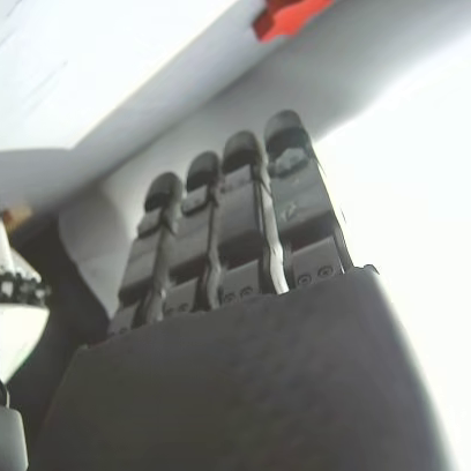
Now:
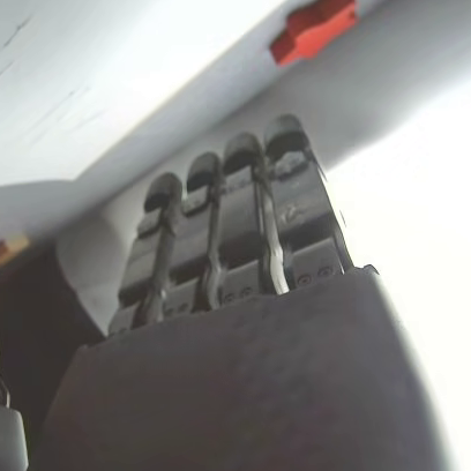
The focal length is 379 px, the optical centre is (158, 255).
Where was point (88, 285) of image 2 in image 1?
[88, 258]
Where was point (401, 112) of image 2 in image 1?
[378, 88]
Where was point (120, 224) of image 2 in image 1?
[119, 199]
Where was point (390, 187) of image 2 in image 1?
[368, 160]
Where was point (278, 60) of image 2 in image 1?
[260, 37]
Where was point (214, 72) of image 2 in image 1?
[199, 47]
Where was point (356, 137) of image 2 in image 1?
[337, 113]
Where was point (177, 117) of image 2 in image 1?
[167, 91]
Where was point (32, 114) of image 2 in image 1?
[31, 81]
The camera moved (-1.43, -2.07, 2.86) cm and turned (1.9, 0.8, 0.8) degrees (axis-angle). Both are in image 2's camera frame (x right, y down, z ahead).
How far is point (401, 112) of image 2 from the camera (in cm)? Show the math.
In image 1: (378, 88)
Lens distortion: small
Without the rotation = (378, 88) rotated by (-1.9, -0.8, -0.8) degrees = (366, 101)
Shift in x = 366 - 401 = -35 px
Pixels from centre = 366 - 158 = 208 px
Depth = (focal length · move right - pixels from centre · move ahead) / shift = (379 · (-1.43) - 208 · 2.86) / (-35) = (-541.97 - 594.88) / (-35) = -1136.85 / (-35) = 32.5 cm
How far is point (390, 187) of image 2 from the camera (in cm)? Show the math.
In image 1: (368, 160)
Lens distortion: small
Without the rotation = (368, 160) rotated by (-1.9, -0.8, -0.8) degrees = (358, 171)
Shift in x = 358 - 390 = -32 px
Pixels from centre = 358 - 158 = 200 px
Depth = (focal length · move right - pixels from centre · move ahead) / shift = (379 · (-1.43) - 200 · 2.86) / (-32) = (-541.97 - 572) / (-32) = -1113.97 / (-32) = 34.8 cm
